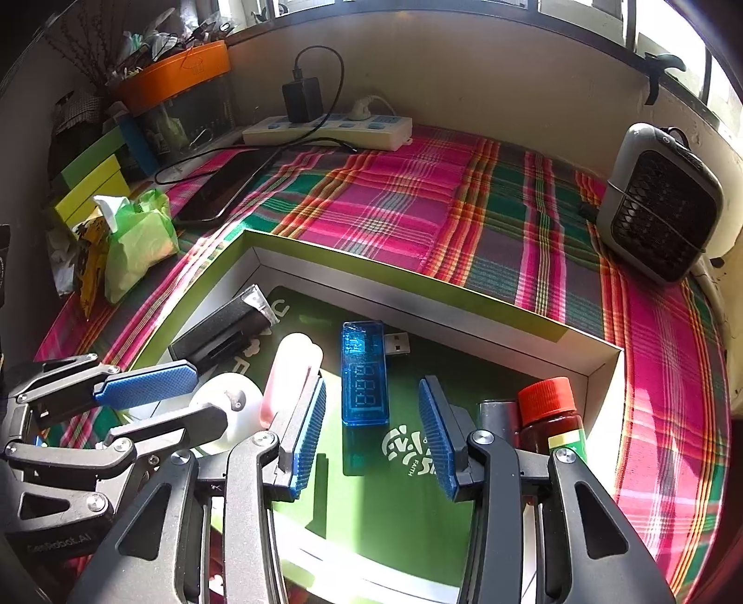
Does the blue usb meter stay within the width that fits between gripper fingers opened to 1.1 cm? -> No.
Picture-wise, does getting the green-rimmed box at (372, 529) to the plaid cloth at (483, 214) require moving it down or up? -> up
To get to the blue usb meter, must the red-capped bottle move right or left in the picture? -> left
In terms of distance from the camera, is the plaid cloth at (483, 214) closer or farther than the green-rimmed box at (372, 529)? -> farther
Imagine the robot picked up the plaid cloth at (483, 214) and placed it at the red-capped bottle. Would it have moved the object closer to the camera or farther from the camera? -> closer
